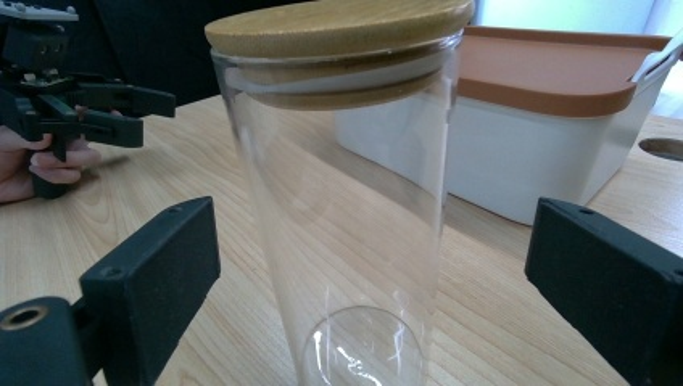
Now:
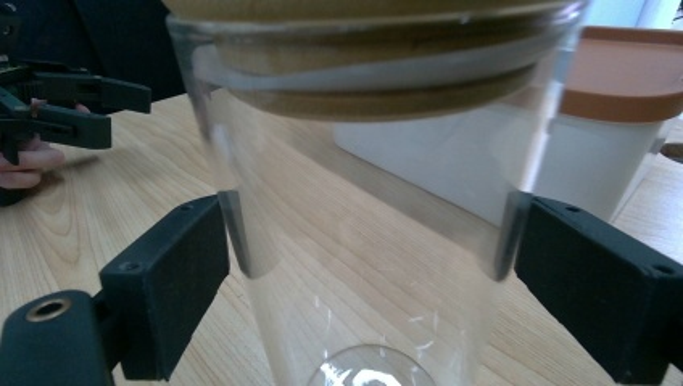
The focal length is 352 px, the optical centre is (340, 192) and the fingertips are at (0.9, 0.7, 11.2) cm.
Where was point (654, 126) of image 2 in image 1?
[604, 119]
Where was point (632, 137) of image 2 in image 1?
[587, 130]
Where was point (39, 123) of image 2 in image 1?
[85, 125]
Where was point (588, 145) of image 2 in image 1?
[551, 138]
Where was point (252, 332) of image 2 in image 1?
[263, 297]
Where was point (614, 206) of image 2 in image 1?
[581, 193]
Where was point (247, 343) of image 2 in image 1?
[259, 305]
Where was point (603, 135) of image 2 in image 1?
[563, 129]
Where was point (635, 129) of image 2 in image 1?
[589, 123]
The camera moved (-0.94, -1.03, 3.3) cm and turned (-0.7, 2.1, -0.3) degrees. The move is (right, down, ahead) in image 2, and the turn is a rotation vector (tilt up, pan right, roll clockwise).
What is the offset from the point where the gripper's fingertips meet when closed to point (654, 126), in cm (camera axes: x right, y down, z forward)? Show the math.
In image 1: (604, 119)
Lens distortion: small
Without the rotation = (604, 119) rotated by (0.7, -2.1, 0.3) degrees = (585, 118)
Disparity in x = 585 - 654 = -69 px
Pixels from centre = 585 - 340 = 245 px
Depth = (focal length * move right - pixels from centre * move ahead) / disparity = (352 * (-0.94) - 245 * 3.3) / (-69) = (-330.88 - 808.5) / (-69) = -1139.38 / (-69) = 16.5 cm
Right of the camera ≈ 14.9 cm
Down from the camera ≈ -3.2 cm
Offset = (right, down, depth) - fingertips = (14.9, -3.2, 16.5) - (0.9, 0.7, 11.2) = (14.0, -3.9, 5.3) cm
Between the fingers? no
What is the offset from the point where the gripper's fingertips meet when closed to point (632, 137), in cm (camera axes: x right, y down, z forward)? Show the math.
In image 1: (587, 130)
Lens distortion: small
Without the rotation = (587, 130) rotated by (0.7, -2.1, 0.3) degrees = (569, 128)
Disparity in x = 569 - 632 = -63 px
Pixels from centre = 569 - 340 = 229 px
Depth = (focal length * move right - pixels from centre * move ahead) / disparity = (352 * (-0.94) - 229 * 3.3) / (-63) = (-330.88 - 755.7) / (-63) = -1086.58 / (-63) = 17.2 cm
Right of the camera ≈ 14.4 cm
Down from the camera ≈ -2.8 cm
Offset = (right, down, depth) - fingertips = (14.4, -2.8, 17.2) - (0.9, 0.7, 11.2) = (13.5, -3.5, 6.0) cm
Between the fingers? no
